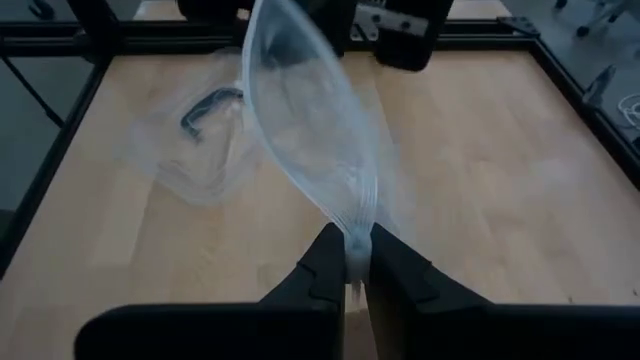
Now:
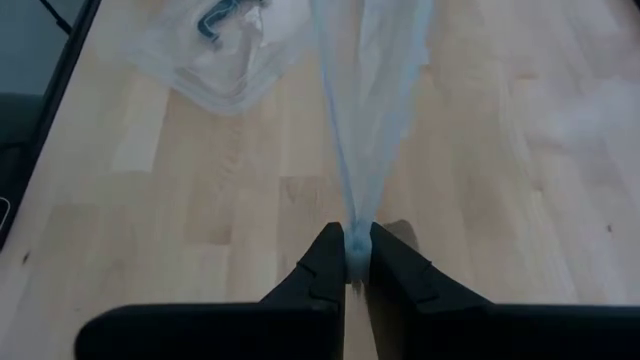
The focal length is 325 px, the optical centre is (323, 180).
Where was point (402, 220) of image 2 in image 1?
hidden
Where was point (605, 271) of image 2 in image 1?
hidden
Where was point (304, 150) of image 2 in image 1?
[281, 237]
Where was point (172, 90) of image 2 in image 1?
[155, 183]
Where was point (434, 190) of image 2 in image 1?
hidden
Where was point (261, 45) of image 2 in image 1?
[240, 137]
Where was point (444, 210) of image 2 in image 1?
hidden
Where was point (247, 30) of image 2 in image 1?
[227, 124]
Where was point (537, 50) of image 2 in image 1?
[486, 133]
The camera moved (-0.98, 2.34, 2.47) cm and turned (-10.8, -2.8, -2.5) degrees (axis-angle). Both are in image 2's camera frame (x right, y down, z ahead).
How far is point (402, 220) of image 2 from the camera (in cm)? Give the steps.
Same point in image 1: hidden, so can't triangulate
Depth: about 30.2 cm
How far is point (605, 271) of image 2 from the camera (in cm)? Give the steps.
Same point in image 1: hidden, so can't triangulate
Depth: about 28.5 cm
